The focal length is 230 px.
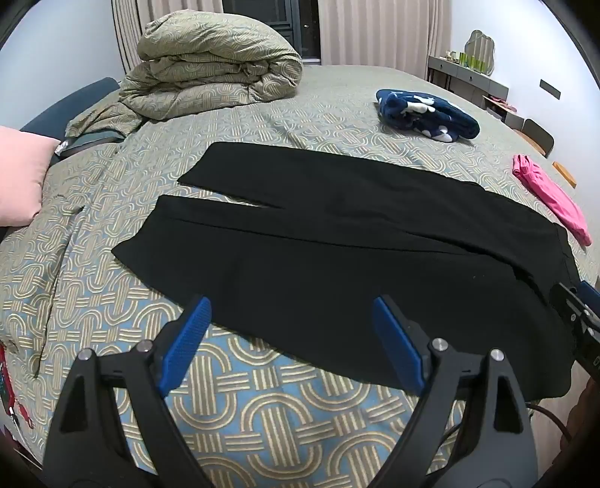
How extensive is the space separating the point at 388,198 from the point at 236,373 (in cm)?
31.6

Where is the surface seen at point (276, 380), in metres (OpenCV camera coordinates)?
(-0.013, 0.130, 0.185)

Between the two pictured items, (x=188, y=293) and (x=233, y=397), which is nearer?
(x=233, y=397)

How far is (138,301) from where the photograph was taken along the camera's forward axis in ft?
0.814

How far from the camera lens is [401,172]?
37.2 centimetres

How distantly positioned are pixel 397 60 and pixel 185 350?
2985mm

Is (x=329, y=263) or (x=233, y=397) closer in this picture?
(x=233, y=397)

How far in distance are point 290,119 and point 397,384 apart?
612 mm

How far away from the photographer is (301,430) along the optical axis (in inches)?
5.92

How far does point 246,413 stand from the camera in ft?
0.538

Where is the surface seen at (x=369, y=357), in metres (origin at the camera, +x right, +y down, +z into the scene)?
(0.074, 0.111, 0.188)

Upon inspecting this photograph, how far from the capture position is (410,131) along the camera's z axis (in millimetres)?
489

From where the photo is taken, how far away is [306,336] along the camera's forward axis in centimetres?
21.0

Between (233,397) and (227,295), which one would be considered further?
(227,295)

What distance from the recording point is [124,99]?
0.608 meters

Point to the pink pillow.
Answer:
(21, 173)

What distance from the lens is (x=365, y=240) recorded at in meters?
0.273

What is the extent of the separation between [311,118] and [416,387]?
0.628 m
